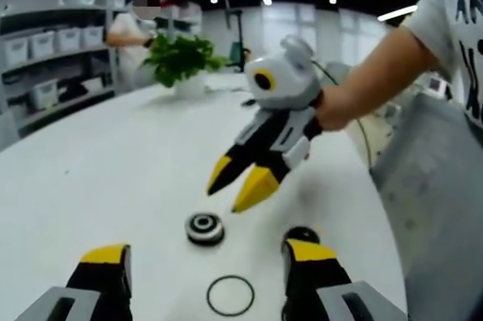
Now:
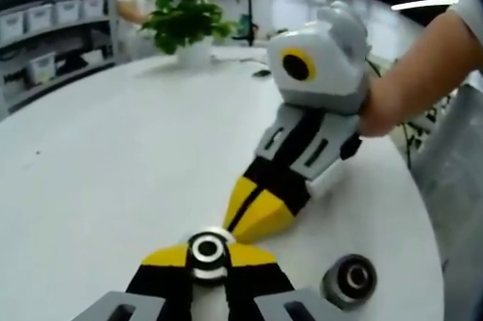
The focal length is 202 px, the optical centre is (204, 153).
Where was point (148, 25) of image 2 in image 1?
[149, 60]
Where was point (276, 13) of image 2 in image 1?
[267, 35]
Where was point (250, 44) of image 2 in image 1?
[242, 70]
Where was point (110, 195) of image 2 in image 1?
[136, 198]
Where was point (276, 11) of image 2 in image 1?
[267, 33]
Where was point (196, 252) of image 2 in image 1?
[196, 224]
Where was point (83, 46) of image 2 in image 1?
[83, 74]
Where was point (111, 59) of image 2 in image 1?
[110, 88]
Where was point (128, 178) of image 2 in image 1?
[148, 186]
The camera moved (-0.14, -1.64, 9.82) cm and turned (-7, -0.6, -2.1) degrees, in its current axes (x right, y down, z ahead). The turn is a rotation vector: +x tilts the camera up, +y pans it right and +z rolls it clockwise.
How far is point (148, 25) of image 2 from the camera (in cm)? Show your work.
Match in image 1: (149, 60)
Lens distortion: too large to triangulate
Depth ≈ 59.1 cm
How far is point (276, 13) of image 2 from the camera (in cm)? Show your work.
Match in image 1: (267, 35)
Lens distortion: too large to triangulate
Depth ≈ 373.3 cm
